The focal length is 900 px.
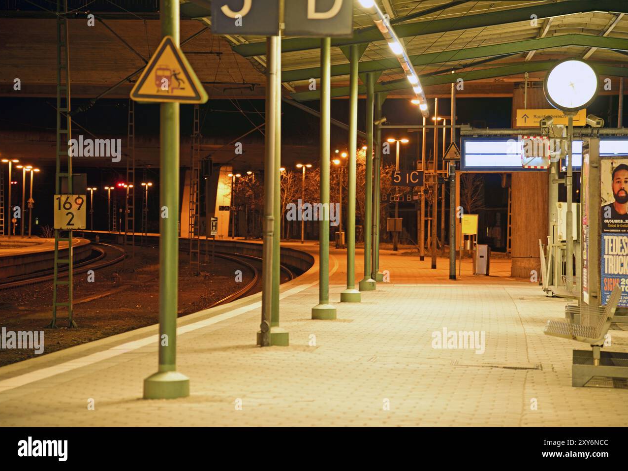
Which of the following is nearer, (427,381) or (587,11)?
(427,381)

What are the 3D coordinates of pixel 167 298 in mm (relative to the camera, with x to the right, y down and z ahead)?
(-1280, 555, 7893)

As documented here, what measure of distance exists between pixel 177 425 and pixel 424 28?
562 inches

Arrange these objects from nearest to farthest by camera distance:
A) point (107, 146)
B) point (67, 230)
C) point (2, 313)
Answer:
point (67, 230) → point (2, 313) → point (107, 146)

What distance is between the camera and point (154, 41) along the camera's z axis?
127ft

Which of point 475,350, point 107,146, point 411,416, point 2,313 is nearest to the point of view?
point 411,416

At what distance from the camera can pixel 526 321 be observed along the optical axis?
15754 millimetres

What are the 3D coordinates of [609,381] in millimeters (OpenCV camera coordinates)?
(3123, 1539, 9542)

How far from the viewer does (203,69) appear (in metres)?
41.8

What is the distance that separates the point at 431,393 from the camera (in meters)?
8.49

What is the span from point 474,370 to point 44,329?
1052 centimetres

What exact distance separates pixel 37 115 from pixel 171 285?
72523 millimetres

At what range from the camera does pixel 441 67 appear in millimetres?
25379

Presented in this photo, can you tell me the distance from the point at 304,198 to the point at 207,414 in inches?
2598

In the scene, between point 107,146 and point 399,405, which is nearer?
point 399,405

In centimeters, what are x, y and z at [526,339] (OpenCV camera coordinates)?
(309, 152, 1314)

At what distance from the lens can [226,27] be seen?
404 inches

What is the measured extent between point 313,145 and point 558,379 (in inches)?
2347

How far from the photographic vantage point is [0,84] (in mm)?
45951

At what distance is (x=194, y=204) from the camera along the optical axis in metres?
38.4

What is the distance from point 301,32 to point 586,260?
16.7ft

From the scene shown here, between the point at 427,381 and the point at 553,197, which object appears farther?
the point at 553,197

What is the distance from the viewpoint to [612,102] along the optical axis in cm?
4014
